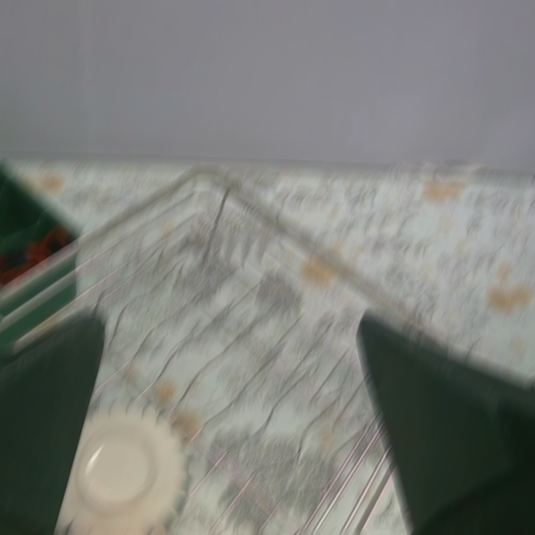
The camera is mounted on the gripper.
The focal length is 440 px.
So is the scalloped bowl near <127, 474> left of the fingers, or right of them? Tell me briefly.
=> Aligning the TCP with the scalloped bowl near <127, 474> requires a shift to the left.
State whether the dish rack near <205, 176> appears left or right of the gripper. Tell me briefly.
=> Horizontally, the dish rack near <205, 176> is offset from the gripper to the left.
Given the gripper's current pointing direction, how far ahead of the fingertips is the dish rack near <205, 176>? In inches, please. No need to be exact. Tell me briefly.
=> The gripper's remaining advance to be level with the dish rack near <205, 176> is 11 inches.
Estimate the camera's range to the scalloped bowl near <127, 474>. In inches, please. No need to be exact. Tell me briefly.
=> Seen from the camera, the scalloped bowl near <127, 474> lies at a depth of 12 inches.
